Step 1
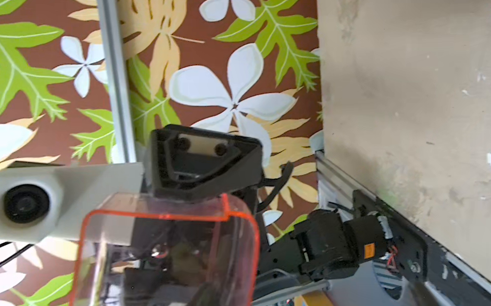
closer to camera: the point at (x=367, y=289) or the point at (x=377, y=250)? point at (x=377, y=250)
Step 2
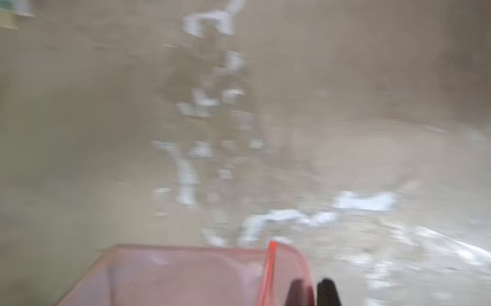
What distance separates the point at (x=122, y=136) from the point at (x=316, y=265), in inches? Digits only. 8.6
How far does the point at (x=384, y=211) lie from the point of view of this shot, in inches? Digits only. 7.7
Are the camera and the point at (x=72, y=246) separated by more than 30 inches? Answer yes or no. no
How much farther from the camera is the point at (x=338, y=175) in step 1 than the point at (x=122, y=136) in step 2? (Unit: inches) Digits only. 13.8
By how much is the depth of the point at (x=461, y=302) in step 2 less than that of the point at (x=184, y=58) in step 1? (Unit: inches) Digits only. 20.8
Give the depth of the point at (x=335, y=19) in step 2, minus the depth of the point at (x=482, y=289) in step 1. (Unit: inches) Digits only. -6.4
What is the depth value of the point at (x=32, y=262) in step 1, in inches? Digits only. 29.7
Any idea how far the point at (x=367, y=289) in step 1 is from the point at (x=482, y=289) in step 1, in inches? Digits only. 12.2
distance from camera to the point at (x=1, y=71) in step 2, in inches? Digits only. 19.4
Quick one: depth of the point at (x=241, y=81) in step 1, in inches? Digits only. 29.0
